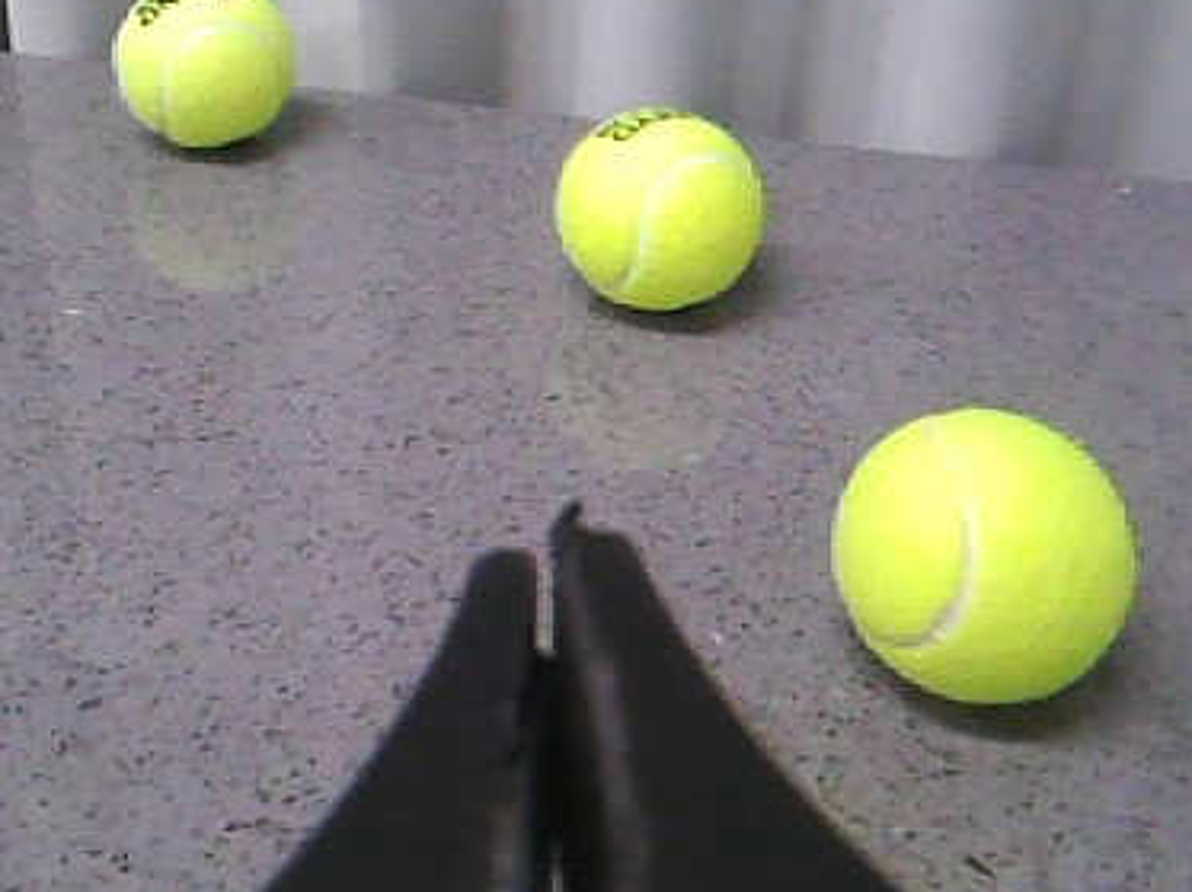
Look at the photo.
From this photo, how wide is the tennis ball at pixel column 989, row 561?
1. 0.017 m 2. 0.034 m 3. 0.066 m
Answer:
3.
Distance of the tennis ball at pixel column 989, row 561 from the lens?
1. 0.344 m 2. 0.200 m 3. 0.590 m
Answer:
1.
